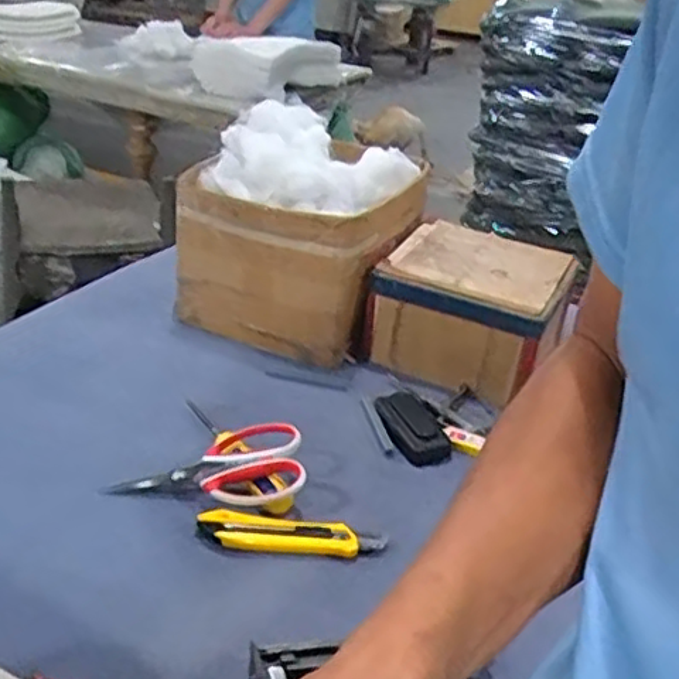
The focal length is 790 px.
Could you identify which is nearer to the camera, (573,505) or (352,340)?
(573,505)

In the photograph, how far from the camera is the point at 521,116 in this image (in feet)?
7.353

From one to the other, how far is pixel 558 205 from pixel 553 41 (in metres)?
0.442

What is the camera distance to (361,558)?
0.699 m

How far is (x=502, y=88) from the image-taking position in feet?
7.212

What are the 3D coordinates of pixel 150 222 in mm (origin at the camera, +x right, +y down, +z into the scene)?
(-530, -327, 2212)

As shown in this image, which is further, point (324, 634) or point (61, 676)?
point (324, 634)

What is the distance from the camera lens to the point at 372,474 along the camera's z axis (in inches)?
31.96

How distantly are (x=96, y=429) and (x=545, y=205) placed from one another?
1712 millimetres

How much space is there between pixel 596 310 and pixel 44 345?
732 mm

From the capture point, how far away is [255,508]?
722mm

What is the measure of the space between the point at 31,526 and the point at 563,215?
1825 mm

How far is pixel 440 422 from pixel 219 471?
0.268 metres

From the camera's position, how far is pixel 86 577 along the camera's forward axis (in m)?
0.645

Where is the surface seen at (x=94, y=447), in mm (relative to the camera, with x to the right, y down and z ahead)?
(-242, 107, 783)

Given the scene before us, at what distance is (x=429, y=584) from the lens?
12.03 inches

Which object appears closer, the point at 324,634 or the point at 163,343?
the point at 324,634

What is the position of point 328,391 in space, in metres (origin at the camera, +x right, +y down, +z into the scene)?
(-0.012, 0.060, 0.919)

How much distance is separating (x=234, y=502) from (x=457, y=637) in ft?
1.491

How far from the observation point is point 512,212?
7.434 feet

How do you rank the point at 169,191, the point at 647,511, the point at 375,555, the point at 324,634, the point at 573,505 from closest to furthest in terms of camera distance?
the point at 647,511 → the point at 573,505 → the point at 324,634 → the point at 375,555 → the point at 169,191

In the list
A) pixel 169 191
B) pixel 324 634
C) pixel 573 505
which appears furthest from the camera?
pixel 169 191

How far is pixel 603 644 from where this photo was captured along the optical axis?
12.33 inches
